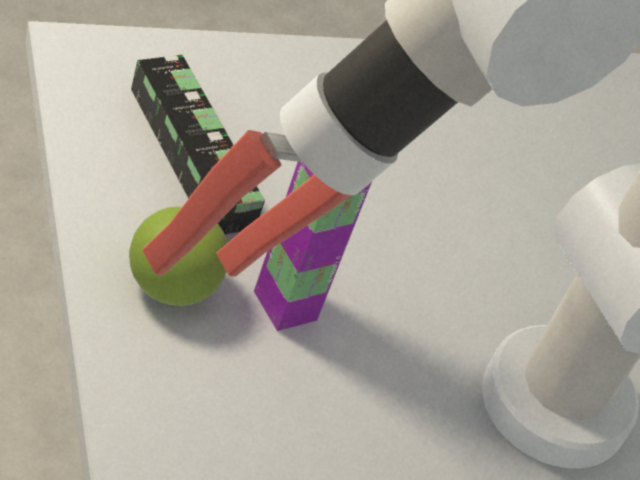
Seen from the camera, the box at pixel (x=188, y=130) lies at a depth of 4.5 feet.
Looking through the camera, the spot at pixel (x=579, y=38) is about 2.6 feet away.
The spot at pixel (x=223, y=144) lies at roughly 4.5 feet from the camera.
